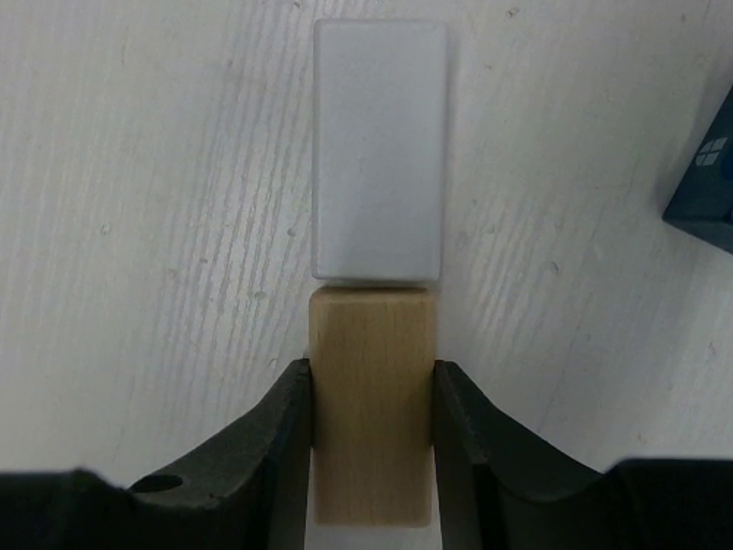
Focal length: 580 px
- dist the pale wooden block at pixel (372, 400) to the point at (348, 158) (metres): 0.06
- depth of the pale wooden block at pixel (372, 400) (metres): 0.13
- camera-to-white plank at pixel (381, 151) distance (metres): 0.13
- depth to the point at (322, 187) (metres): 0.14
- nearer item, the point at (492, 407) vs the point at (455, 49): point at (492, 407)
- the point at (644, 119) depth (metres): 0.14
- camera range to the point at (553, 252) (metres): 0.14
